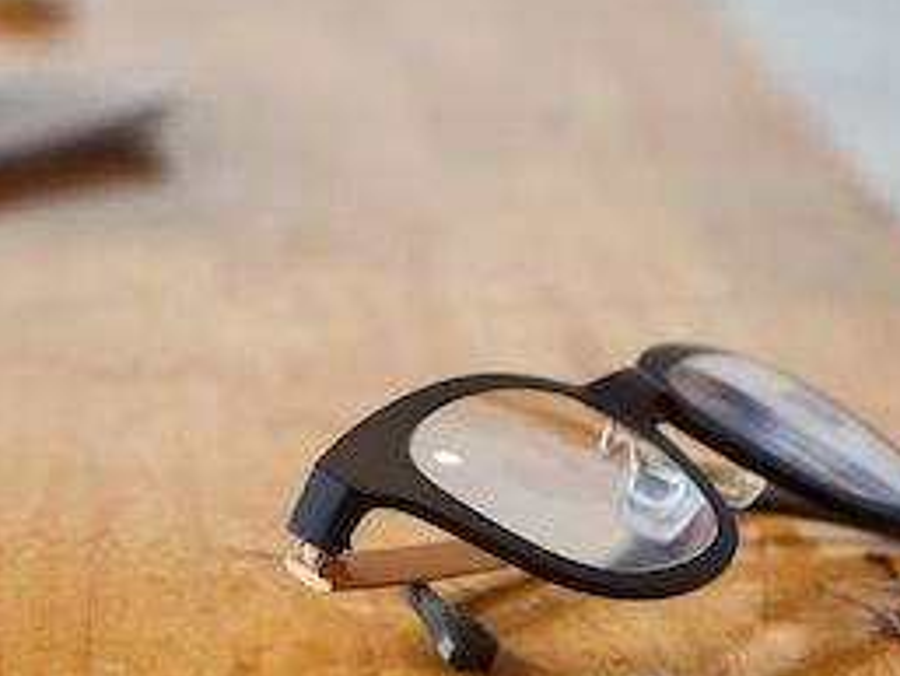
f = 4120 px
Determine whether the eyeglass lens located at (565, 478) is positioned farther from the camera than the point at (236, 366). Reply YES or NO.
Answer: NO
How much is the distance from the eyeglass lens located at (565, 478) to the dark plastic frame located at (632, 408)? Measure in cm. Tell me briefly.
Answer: Straight line: 2.6 cm.
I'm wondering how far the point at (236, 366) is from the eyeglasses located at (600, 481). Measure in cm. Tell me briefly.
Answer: About 15.2 cm.
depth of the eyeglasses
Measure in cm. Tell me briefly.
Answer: Maybe 73.3 cm.
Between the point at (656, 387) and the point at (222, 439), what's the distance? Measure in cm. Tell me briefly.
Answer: Best guess: 10.3 cm.
